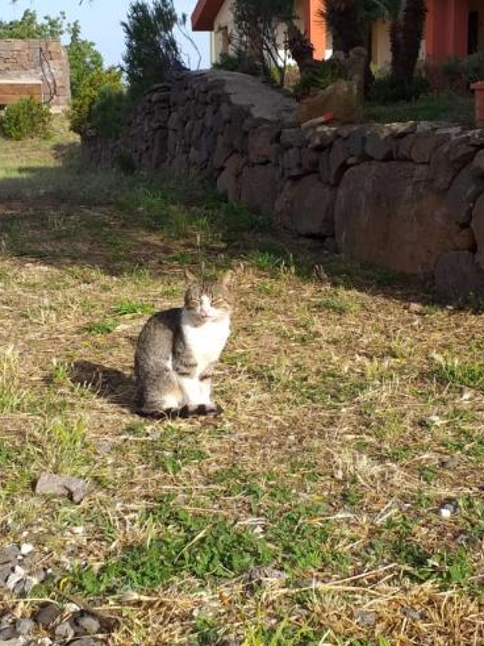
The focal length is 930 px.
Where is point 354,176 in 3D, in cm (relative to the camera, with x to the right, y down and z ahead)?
(93, -121, 770)

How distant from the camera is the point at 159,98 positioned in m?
13.2

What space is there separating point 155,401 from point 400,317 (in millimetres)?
2185

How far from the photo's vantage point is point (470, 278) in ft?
20.7

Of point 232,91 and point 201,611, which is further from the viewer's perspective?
point 232,91

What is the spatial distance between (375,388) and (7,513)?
1994 mm

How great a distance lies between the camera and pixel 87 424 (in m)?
4.18

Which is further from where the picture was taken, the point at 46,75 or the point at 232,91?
the point at 46,75

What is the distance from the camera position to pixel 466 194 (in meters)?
6.31

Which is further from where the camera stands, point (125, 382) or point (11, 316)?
point (11, 316)

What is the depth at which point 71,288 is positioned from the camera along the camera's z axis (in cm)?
670

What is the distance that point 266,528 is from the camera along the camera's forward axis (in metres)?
3.27

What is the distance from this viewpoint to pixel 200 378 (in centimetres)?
440

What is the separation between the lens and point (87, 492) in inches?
140

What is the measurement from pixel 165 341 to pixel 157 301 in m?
2.02

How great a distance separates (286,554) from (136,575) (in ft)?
1.64

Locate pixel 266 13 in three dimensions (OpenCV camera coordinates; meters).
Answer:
(0.32, -4.03, 12.04)

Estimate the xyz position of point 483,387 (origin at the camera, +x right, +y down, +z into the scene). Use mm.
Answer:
(1195, 318, 4626)

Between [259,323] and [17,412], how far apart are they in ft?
6.54

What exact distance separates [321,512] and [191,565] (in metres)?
0.60

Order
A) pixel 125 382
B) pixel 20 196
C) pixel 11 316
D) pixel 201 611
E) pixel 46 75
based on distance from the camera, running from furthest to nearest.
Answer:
pixel 46 75 > pixel 20 196 > pixel 11 316 > pixel 125 382 > pixel 201 611

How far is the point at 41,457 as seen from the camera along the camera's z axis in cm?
383

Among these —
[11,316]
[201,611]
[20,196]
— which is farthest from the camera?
[20,196]
